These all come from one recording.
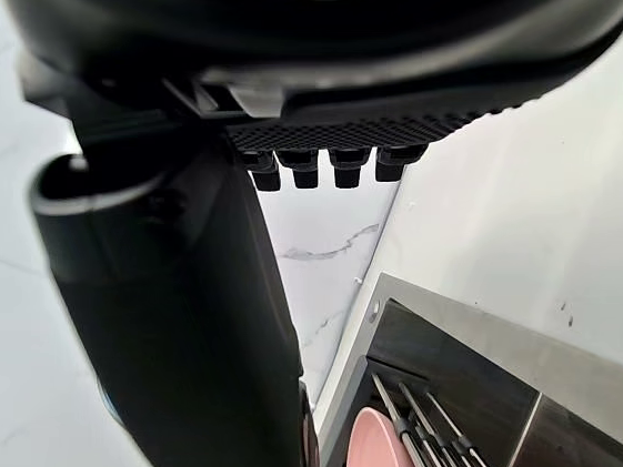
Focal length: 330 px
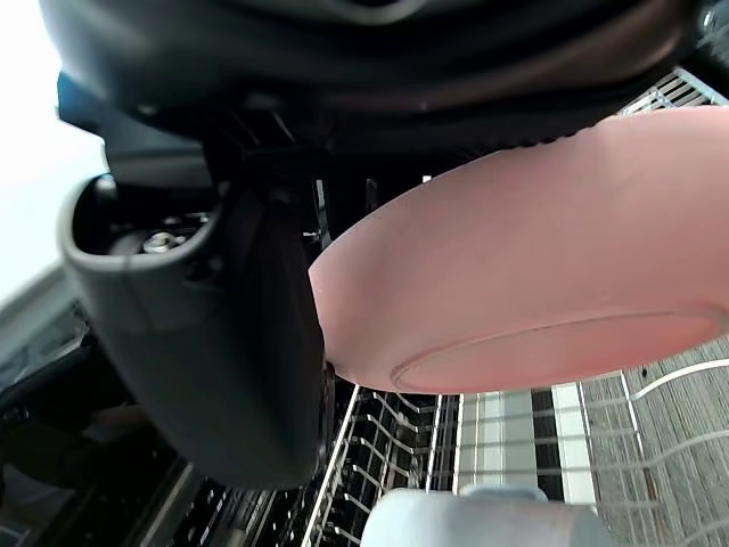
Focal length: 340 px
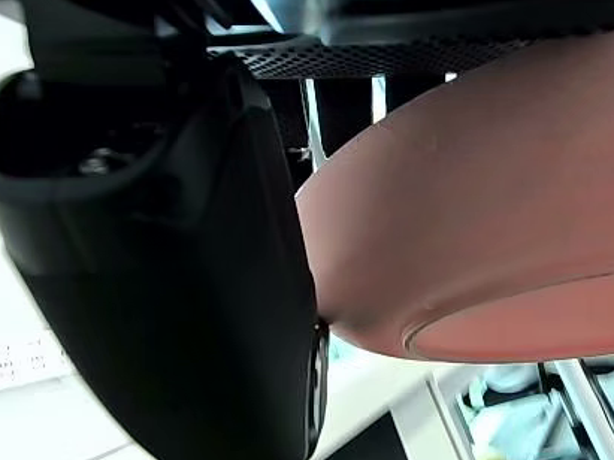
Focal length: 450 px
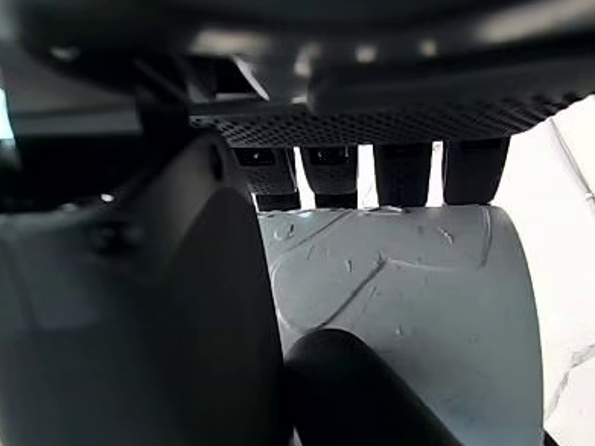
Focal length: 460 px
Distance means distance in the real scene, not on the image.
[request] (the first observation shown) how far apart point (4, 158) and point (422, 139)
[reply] 62.0 cm
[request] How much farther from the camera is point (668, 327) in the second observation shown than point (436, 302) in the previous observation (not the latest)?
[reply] 4.5 cm
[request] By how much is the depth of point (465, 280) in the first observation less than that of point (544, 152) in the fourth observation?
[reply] 45.3 cm
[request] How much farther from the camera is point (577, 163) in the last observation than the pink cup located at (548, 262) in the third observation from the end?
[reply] 57.0 cm
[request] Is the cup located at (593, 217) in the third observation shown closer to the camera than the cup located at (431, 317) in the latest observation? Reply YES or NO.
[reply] YES
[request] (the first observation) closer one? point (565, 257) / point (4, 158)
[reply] Point (565, 257)
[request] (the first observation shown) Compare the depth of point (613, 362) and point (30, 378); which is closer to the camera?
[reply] Point (613, 362)
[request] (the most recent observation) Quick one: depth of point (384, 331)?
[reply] 10.9 cm
